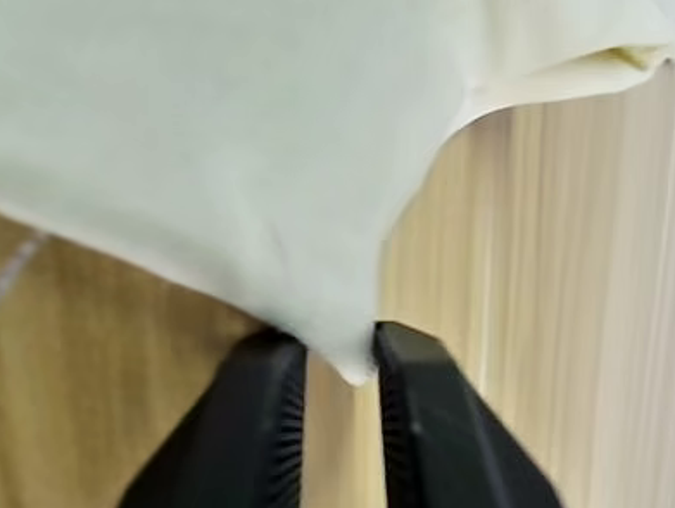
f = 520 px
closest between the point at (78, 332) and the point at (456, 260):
The point at (78, 332).
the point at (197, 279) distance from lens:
7.8 centimeters.
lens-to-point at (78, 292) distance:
7.0 centimeters.
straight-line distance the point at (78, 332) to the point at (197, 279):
1.9 centimeters.
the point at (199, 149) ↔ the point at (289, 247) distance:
2.1 centimeters.
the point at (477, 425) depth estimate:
6.6 centimeters.
